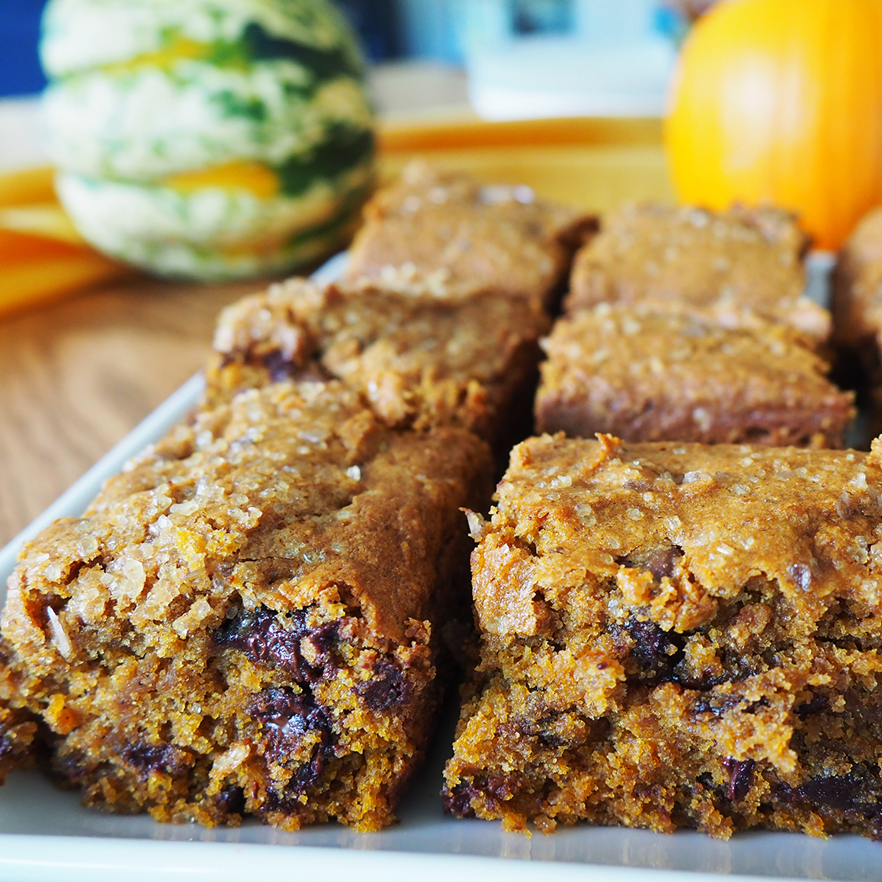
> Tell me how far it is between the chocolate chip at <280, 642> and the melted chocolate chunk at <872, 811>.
6.7 centimetres
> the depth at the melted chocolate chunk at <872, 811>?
14.9 centimetres
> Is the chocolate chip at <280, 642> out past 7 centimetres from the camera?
Yes
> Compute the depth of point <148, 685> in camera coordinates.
14.9 centimetres
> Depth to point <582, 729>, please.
14.8 centimetres
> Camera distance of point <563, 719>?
14.8 centimetres
